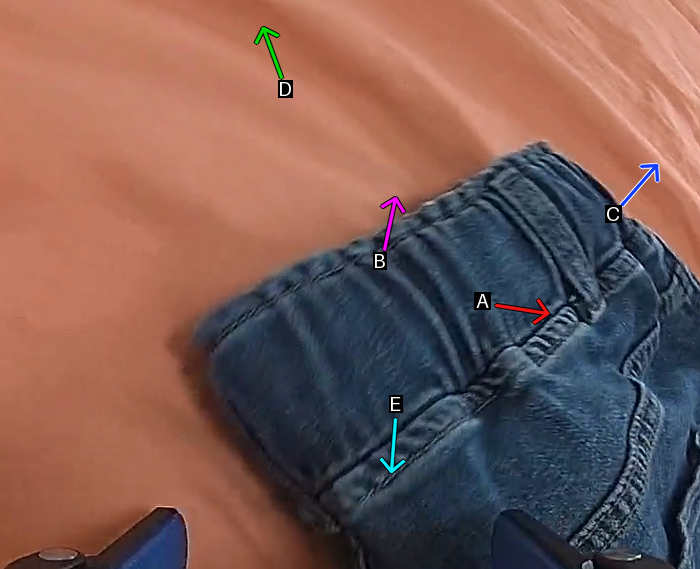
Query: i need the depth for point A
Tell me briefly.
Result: 22.4 cm or so.
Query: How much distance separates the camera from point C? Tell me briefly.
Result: Roughly 37.7 cm from the viewpoint.
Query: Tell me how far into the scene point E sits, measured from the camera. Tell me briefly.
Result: That's 16.9 cm.
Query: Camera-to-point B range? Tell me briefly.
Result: About 24.5 cm from the camera.
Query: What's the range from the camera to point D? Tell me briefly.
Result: The depth is 25.2 cm.
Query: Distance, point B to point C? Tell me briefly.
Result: About 20.8 cm.
